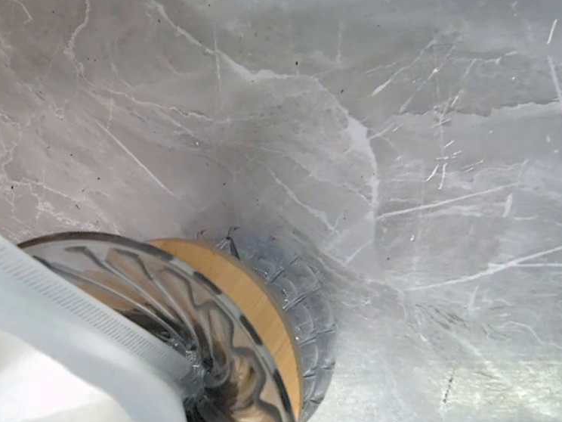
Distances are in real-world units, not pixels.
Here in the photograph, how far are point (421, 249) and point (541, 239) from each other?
5.8 cm

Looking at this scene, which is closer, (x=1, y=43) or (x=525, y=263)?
(x=525, y=263)

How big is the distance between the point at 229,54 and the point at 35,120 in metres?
0.126

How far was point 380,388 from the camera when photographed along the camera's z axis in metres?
0.277

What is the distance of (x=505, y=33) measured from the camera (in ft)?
0.887

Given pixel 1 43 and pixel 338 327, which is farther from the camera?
pixel 1 43

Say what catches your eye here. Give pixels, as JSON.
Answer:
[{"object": "glass dripper", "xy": [229, 326]}]

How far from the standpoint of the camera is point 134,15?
0.968 ft

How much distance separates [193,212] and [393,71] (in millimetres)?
131

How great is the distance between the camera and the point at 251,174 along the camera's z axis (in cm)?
28.6

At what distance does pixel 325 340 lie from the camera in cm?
28.0

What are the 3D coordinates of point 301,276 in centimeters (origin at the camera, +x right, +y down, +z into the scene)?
(1.0, 3.4, 28.2)

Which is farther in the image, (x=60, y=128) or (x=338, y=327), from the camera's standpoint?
(x=60, y=128)

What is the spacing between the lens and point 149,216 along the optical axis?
293mm

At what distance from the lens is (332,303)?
0.280 meters

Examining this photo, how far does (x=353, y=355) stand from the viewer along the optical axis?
0.914ft

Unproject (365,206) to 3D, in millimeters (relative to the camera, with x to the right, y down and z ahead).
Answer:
(44, -2, 278)

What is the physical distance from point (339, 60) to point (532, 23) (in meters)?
0.097
